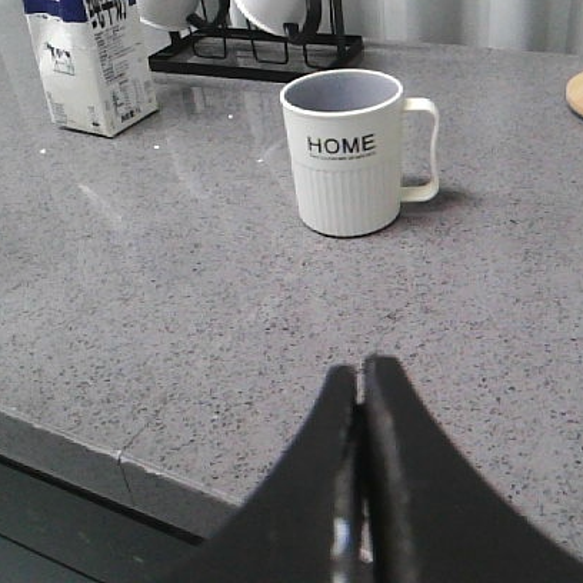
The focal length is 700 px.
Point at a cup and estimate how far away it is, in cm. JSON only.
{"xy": [337, 190], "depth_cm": 44.9}
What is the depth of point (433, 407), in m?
0.342
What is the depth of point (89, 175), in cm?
60.1
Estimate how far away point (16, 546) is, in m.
0.433
